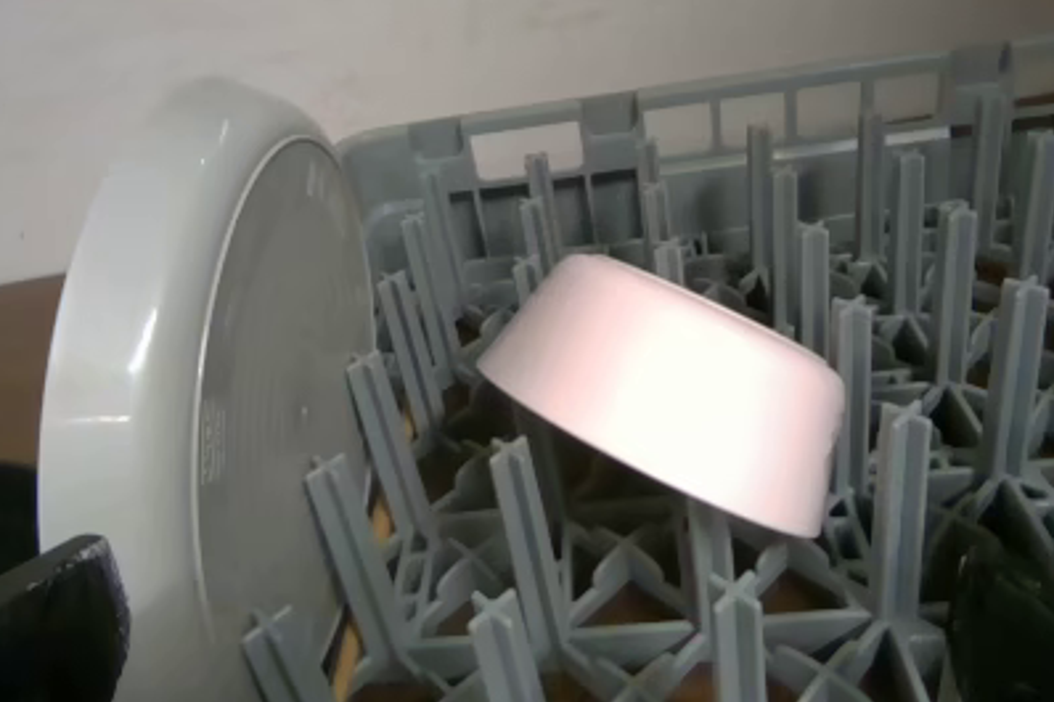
Which half of the photo could be discarded by mistake without losing the part of the dish at (202, 406), left or right?
A: left B: right
=> B
Turning the image 90 degrees counterclockwise, in which half would the dish at (202, 406) land, bottom or top?
A: bottom B: top
=> A
